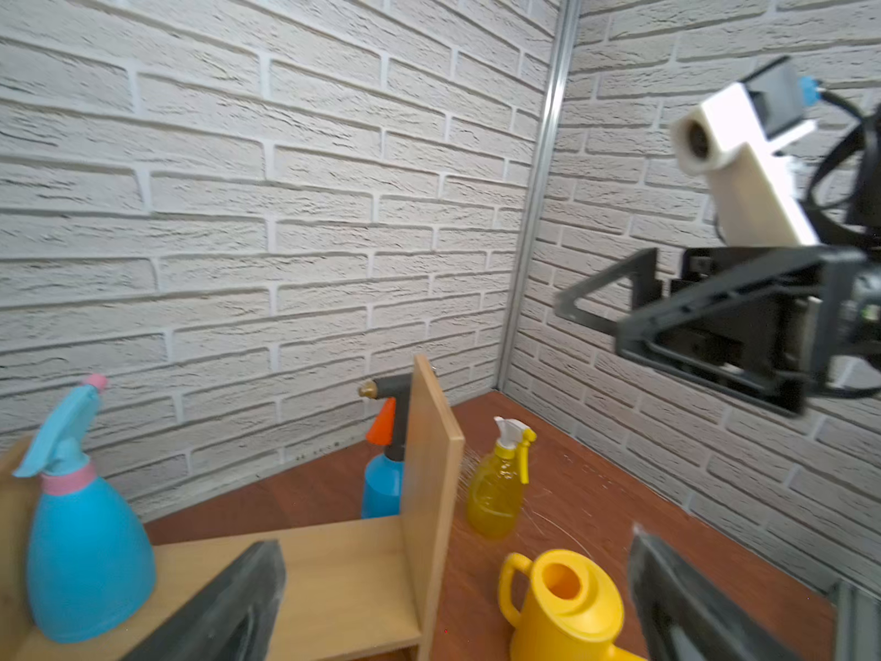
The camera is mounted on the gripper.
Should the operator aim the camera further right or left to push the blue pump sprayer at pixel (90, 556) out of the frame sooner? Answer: Right
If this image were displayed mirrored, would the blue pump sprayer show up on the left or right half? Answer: Right
